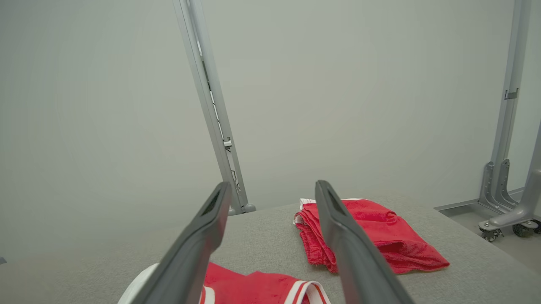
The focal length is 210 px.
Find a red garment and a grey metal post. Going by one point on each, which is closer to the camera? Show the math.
Red garment: pixel (408, 253), depth ≈ 24.6 cm
Grey metal post: pixel (190, 17), depth ≈ 59.6 cm
Compare the depths: 24.6 < 59.6
Closer to the camera: red garment
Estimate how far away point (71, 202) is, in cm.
70.3
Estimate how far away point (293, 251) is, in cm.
31.9
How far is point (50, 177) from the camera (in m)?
0.673
